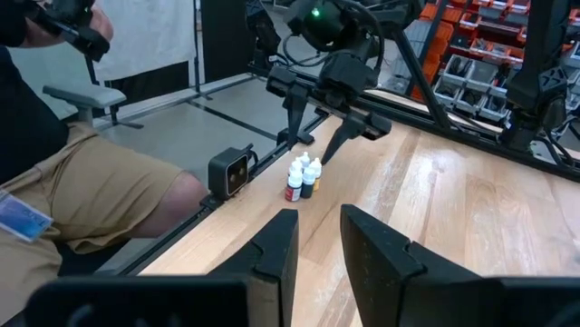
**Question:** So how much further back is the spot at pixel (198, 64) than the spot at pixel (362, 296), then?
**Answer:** roughly 2.44 metres

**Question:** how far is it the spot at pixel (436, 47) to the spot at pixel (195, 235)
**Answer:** roughly 2.39 metres

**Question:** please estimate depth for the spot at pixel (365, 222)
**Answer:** roughly 0.09 metres

